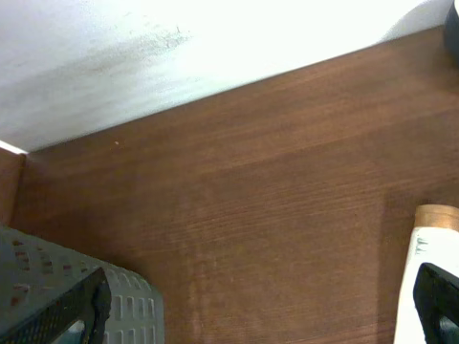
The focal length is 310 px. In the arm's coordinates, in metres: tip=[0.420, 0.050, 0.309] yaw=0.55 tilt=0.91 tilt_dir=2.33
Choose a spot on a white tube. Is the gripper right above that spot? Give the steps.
White tube: pixel (436, 243)
Spot straight below the gripper: (331, 305)
Error right in the image ≈ 0.120 m
Error up in the image ≈ 0.059 m
Image right, in the arm's axes = (cos(yaw), sin(yaw)) = (cos(0.55), sin(0.55)) = (0.853, 0.523)
Image up, in the arm's axes = (-sin(yaw), cos(yaw)) = (-0.523, 0.853)
Move = error right × image right + error up × image up = 0.120 × (0.853, 0.523) + 0.059 × (-0.523, 0.853) = (0.072, 0.113) m
Goal = tip + move = (0.420, 0.050) + (0.072, 0.113) = (0.492, 0.163) m
Length of the move = √(0.072² + 0.113²) = 0.134 m
Lined up (within 0.02 m)? 0.134 ≥ 0.02, so no
